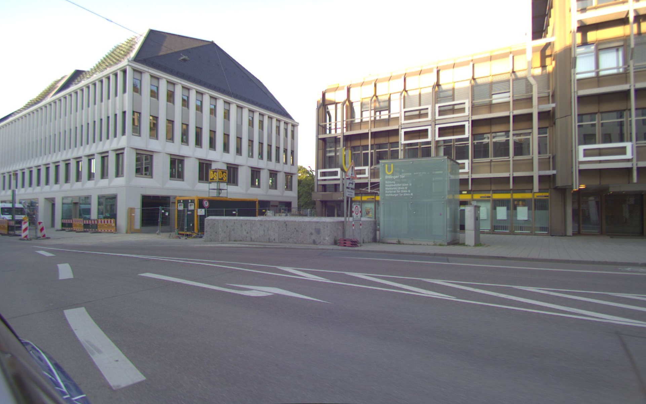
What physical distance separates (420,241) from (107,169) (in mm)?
25656

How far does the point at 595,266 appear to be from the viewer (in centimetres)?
994

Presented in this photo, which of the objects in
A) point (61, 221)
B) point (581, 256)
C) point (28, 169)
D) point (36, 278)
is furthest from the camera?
point (28, 169)

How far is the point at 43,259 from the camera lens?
11.0 metres

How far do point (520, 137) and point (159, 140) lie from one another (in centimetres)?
2789

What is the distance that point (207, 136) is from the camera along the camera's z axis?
3216cm

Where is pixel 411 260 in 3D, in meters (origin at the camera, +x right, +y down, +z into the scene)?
(2.75, 1.77, 10.54)

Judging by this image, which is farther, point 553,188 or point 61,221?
point 61,221

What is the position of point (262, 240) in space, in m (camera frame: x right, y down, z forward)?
(-2.94, 1.82, 16.23)

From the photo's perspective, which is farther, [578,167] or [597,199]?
[597,199]

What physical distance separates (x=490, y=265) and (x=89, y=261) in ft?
39.3

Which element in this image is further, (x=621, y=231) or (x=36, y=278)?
(x=621, y=231)

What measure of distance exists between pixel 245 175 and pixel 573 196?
28.4 metres

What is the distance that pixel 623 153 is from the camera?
18502mm

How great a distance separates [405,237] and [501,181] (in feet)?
36.7

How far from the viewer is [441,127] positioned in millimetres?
25486

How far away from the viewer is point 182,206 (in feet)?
79.6

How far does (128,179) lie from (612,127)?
34.4 metres

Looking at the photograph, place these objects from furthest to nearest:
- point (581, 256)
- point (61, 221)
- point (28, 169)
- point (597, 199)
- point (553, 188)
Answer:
point (28, 169) > point (61, 221) > point (597, 199) > point (553, 188) > point (581, 256)

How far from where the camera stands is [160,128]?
1112 inches

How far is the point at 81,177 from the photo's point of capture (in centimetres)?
3003

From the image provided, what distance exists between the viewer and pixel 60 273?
26.4ft

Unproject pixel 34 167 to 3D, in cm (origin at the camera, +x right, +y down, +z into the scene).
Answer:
(-3241, -370, 3718)
